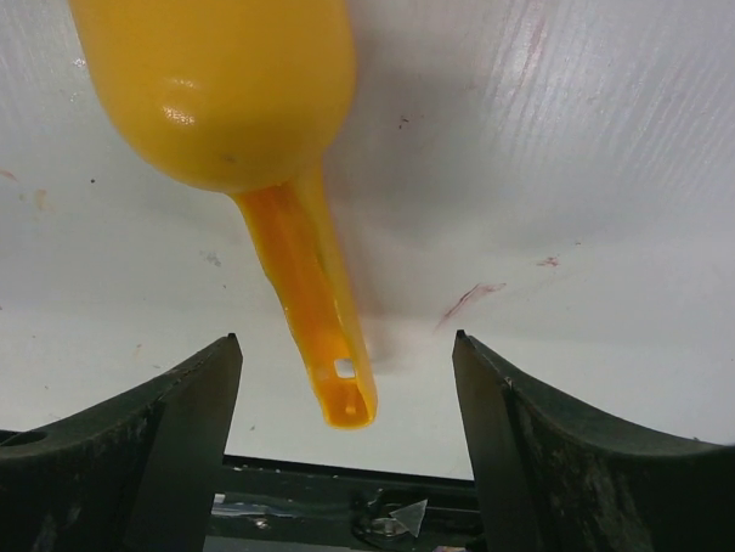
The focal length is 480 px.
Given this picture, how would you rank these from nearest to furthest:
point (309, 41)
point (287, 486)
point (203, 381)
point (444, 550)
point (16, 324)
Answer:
1. point (309, 41)
2. point (203, 381)
3. point (16, 324)
4. point (287, 486)
5. point (444, 550)

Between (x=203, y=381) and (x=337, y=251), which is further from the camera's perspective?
(x=337, y=251)

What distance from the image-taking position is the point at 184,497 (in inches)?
3.95

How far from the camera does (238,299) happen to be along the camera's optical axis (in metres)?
0.192

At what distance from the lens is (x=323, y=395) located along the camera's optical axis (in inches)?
7.09

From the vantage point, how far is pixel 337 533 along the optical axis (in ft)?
1.202

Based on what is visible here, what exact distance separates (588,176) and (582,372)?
0.106 metres

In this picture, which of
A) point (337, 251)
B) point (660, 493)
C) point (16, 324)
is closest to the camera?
point (660, 493)

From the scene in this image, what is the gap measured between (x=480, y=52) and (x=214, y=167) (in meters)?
0.074

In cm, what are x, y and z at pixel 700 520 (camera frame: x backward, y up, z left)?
(-4.5, -2.3, -3.2)

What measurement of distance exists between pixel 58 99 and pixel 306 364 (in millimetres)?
111

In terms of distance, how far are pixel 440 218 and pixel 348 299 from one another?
4.1 centimetres

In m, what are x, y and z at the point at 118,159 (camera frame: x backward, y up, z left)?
(-0.150, 0.037, 0.079)

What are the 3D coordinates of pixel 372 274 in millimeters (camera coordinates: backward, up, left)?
(-179, 1, -2)

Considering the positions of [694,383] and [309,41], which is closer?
[309,41]

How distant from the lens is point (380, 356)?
0.700 ft

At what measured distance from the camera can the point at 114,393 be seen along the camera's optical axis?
247 millimetres

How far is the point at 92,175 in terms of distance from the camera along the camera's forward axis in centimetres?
15.4

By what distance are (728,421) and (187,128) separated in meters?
0.281

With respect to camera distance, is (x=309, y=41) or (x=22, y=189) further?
(x=22, y=189)

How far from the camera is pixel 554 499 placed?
2.77 inches

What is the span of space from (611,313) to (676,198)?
5.4 cm

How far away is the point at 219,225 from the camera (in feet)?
0.546
